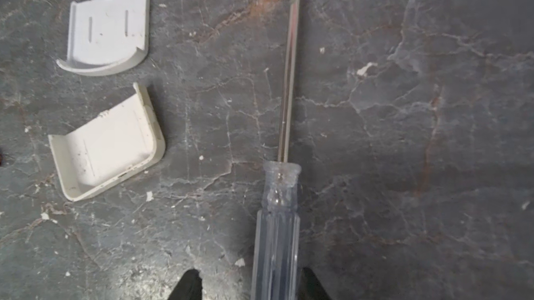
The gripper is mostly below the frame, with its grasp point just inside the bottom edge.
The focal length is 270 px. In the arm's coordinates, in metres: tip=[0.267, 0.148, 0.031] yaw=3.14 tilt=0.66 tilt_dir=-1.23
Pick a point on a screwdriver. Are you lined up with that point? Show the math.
Screwdriver: pixel (275, 258)
Going straight down, the gripper lands at: (260, 268)
Error right in the image ≈ 0.007 m
Error up in the image ≈ 0.004 m
Image right, in the arm's axes = (cos(yaw), sin(yaw)) = (cos(3.14), sin(3.14)) = (-1.000, 0.002)
Image up, in the arm's axes = (-sin(yaw), cos(yaw)) = (-0.002, -1.000)
Move = error right × image right + error up × image up = 0.007 × (-1.000, 0.002) + 0.004 × (-0.002, -1.000) = (-0.007, -0.004) m
Goal = tip + move = (0.267, 0.148) + (-0.007, -0.004) = (0.260, 0.144) m
Distance to move = √((-0.007)² + (-0.004)²) = 0.008 m
Lined up (within 0.02 m)? 0.008 < 0.02, so yes
